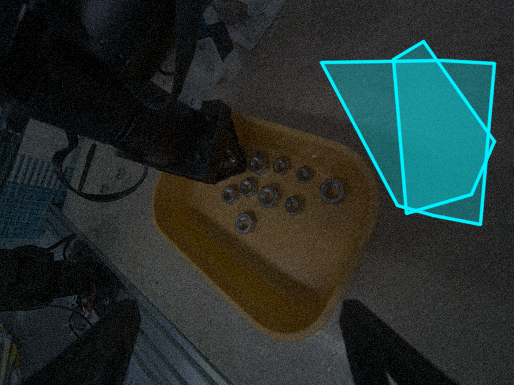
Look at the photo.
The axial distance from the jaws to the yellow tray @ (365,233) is 2.7 inches.
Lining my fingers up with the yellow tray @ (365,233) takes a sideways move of 3.6 inches to the right.
